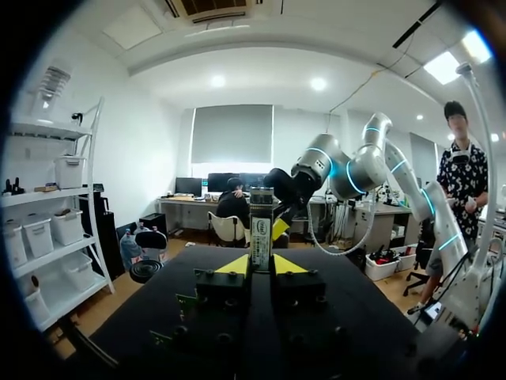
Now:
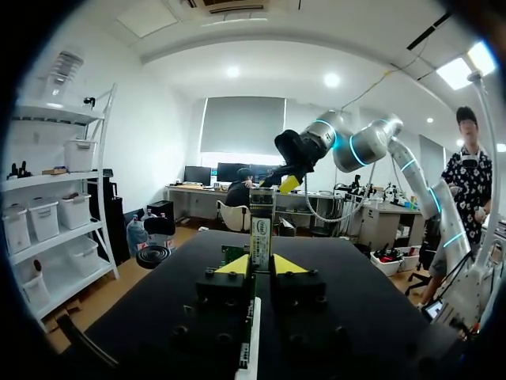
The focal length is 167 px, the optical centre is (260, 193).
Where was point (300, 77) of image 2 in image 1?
[286, 83]
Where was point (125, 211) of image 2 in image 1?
[117, 226]
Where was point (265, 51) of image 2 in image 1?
[250, 59]
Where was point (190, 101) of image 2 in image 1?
[178, 112]
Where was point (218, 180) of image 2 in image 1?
[209, 190]
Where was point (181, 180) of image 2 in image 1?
[172, 192]
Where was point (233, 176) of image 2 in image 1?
[223, 186]
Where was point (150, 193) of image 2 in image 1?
[142, 206]
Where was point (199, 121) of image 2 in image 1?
[188, 132]
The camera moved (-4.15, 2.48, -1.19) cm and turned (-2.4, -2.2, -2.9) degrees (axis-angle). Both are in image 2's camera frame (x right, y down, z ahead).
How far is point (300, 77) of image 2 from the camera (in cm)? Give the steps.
Same point in image 1: (286, 83)
Lens distortion: too large to triangulate
Depth ≈ 209.9 cm
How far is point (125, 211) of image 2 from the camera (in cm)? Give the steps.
Same point in image 1: (117, 226)
Lens distortion: too large to triangulate
Depth ≈ 166.9 cm
